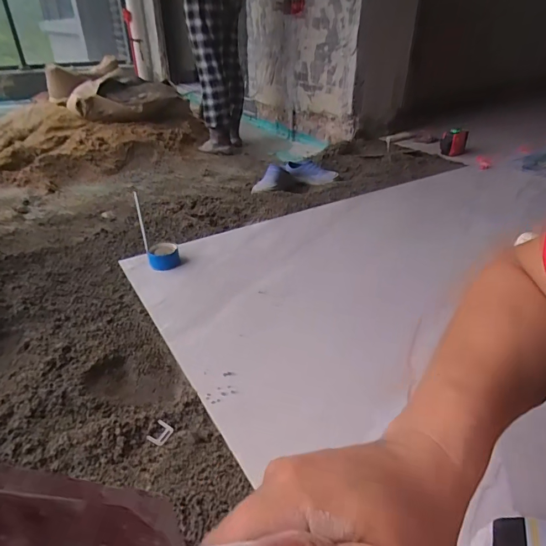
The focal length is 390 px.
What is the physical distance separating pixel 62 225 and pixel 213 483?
1.151m

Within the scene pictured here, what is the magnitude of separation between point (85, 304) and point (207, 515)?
54.4 cm

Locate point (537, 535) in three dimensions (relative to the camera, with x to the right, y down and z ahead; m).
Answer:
(0.294, 0.291, 0.434)

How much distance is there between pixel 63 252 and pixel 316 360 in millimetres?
734

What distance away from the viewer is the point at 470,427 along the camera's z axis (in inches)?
8.23

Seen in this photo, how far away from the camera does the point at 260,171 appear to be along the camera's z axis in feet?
5.974

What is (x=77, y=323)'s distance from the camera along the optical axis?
2.625ft

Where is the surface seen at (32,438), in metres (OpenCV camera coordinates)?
(-0.356, 0.245, 0.578)

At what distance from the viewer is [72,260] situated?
100.1 centimetres

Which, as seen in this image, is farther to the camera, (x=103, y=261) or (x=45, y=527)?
(x=103, y=261)

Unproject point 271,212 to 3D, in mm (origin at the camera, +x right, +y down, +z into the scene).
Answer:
(-6, -193, 1247)

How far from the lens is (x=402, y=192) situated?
1386 millimetres

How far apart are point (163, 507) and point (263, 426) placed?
40.6 centimetres

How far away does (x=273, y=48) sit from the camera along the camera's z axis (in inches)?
79.99

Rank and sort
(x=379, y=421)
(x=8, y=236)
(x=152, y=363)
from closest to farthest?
(x=379, y=421), (x=152, y=363), (x=8, y=236)

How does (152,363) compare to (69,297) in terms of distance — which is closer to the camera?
(152,363)

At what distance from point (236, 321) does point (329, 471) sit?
0.620m

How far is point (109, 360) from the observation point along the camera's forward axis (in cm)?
72.4

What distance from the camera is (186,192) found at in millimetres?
1650

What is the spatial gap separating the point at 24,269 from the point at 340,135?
1516 millimetres

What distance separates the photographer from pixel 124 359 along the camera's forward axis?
2.420 ft

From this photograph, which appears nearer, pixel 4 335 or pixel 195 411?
pixel 195 411

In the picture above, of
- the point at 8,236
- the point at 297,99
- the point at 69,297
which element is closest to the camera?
the point at 69,297
